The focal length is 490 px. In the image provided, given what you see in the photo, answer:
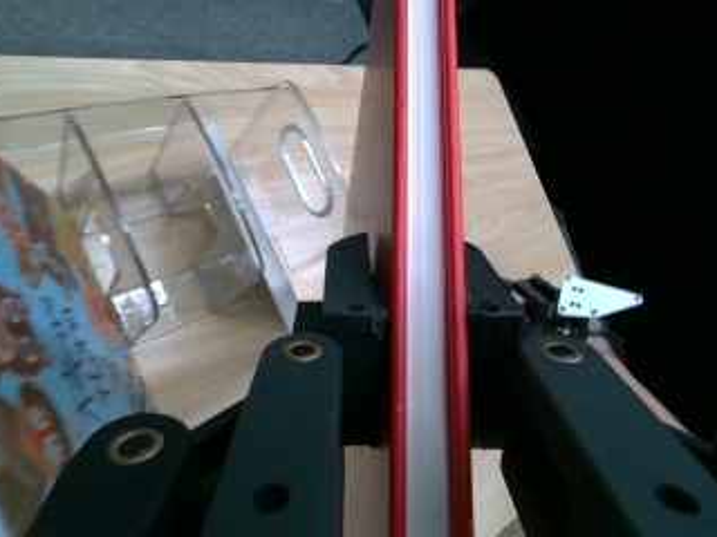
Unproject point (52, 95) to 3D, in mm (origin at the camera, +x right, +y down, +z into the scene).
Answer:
(-269, -153, 421)

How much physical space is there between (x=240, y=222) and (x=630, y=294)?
17.45 inches

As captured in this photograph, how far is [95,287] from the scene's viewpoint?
0.371m

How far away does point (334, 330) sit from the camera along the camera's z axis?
0.080 meters

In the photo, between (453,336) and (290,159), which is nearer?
(453,336)

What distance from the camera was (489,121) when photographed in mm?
784

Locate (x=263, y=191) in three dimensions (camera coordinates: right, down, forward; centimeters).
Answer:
(-9.9, -8.0, 50.4)

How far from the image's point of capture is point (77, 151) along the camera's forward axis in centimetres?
34.2

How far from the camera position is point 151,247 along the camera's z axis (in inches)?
17.02

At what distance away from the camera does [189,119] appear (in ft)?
1.212

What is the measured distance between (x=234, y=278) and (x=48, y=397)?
0.245m

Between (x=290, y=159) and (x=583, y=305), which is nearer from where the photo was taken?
(x=290, y=159)

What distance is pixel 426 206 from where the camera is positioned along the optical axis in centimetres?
8.8

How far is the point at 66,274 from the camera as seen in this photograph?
1.005 ft

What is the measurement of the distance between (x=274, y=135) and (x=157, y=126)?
0.096 metres

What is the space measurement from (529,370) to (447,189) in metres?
0.035

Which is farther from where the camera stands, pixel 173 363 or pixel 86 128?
pixel 173 363
